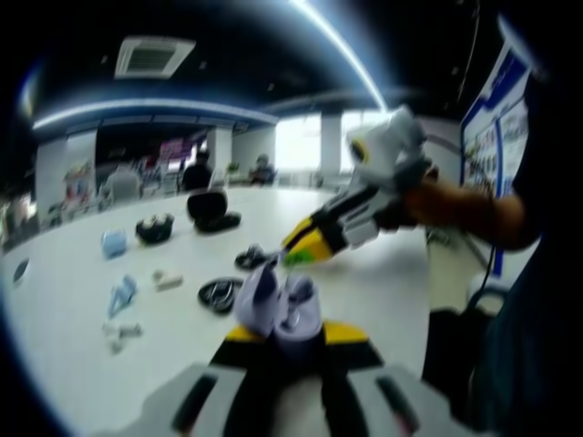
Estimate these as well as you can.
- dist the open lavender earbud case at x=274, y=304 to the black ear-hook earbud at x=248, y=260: 12.9cm
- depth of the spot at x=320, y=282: 17.9cm
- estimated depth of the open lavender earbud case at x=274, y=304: 9.3cm
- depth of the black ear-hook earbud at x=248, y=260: 21.5cm
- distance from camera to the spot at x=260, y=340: 7.6cm
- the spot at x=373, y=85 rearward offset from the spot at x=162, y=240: 218.2cm
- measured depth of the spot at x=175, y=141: 244.8cm
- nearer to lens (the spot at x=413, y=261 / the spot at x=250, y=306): the spot at x=250, y=306
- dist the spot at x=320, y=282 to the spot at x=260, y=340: 11.0cm
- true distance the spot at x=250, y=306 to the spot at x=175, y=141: 339.9cm
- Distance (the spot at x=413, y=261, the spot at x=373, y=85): 360.8cm
